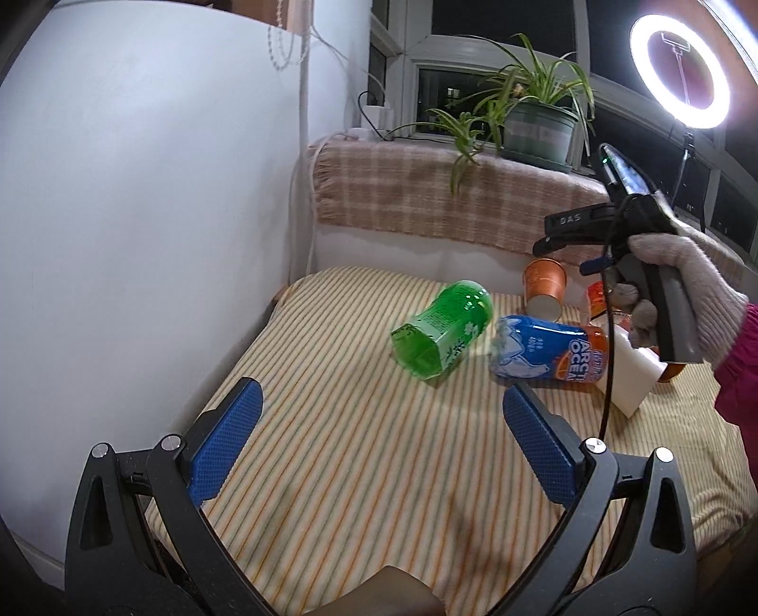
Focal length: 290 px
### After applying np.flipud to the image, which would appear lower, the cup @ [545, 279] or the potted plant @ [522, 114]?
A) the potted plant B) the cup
A)

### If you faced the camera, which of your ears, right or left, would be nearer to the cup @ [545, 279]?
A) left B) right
A)

